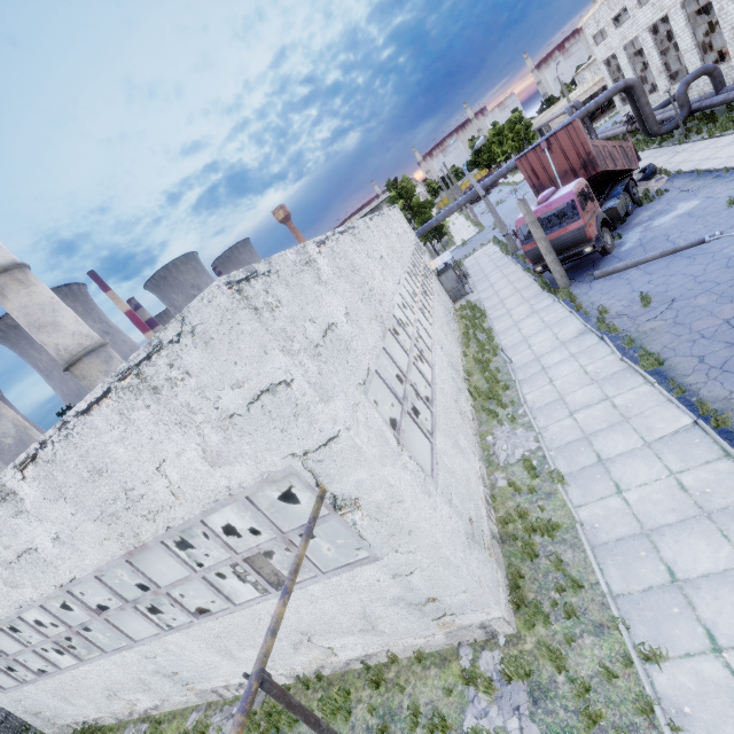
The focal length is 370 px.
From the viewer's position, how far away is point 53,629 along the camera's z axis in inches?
591

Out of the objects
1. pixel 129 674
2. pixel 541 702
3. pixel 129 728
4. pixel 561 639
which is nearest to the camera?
pixel 541 702

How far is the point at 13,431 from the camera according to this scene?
57.9 feet

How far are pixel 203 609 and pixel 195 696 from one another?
2.69 m

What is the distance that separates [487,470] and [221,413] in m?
8.02

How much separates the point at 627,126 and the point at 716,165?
19565 millimetres

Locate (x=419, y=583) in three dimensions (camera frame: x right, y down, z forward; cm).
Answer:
(95, 395, 670)

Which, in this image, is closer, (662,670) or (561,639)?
(662,670)

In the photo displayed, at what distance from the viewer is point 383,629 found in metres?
7.48

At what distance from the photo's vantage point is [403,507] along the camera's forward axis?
5.96 m

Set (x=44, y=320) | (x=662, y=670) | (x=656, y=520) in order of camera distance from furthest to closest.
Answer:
(x=44, y=320), (x=656, y=520), (x=662, y=670)

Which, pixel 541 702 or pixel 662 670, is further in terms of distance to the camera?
pixel 541 702

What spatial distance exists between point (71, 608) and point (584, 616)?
19896 mm

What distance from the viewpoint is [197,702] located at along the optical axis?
1040 centimetres

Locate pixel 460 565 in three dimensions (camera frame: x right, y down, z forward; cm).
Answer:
(161, 344, 634)

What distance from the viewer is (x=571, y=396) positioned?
1104 cm

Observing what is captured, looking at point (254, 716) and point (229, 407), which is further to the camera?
point (254, 716)

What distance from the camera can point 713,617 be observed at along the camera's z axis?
5398 millimetres

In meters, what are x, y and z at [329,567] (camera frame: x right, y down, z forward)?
(-0.78, 4.20, 7.71)

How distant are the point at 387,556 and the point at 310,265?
5768 millimetres

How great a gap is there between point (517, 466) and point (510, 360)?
573 centimetres

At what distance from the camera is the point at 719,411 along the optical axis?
7852mm

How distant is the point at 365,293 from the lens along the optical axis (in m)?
9.77
